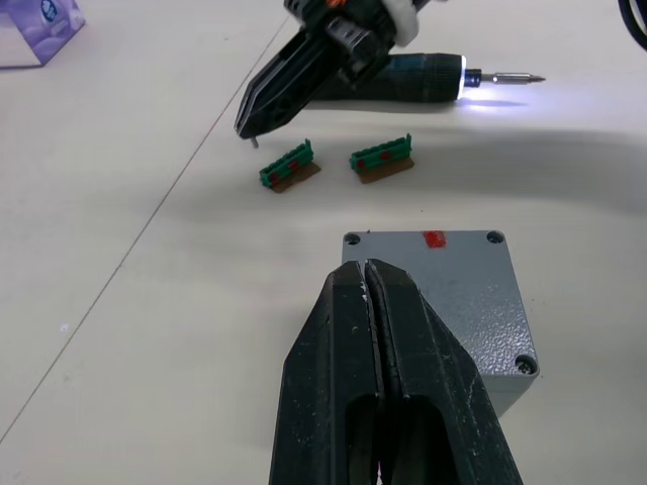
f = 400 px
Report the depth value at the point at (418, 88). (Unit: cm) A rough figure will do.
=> About 33 cm.
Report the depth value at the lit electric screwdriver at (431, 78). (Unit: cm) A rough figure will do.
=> About 32 cm.
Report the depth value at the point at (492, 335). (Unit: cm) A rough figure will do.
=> About 14 cm.
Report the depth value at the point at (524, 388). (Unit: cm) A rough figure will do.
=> About 14 cm.
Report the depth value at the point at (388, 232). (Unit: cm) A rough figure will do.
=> About 17 cm.
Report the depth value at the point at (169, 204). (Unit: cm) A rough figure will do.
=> About 32 cm.
